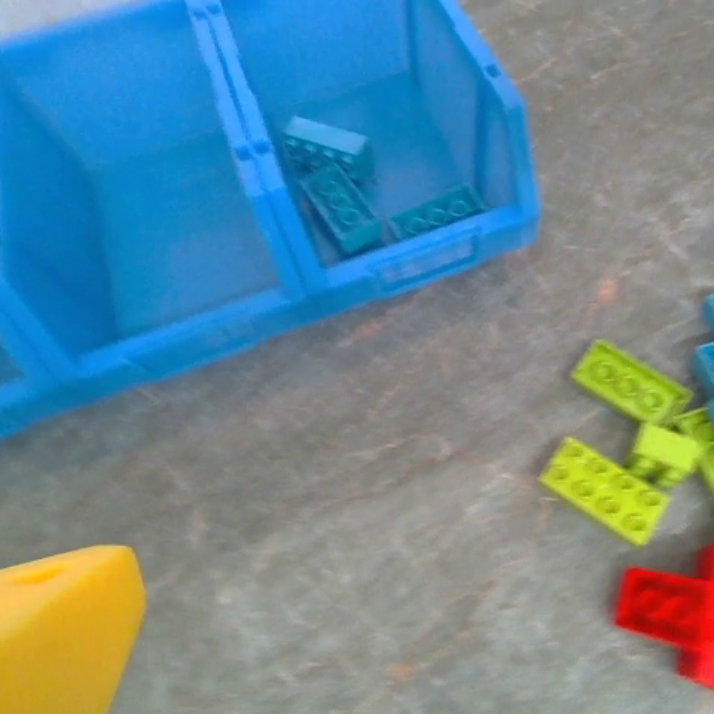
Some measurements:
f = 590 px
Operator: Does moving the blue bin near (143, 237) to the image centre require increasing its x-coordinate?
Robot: Yes
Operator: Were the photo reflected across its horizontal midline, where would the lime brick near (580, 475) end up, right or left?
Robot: Right
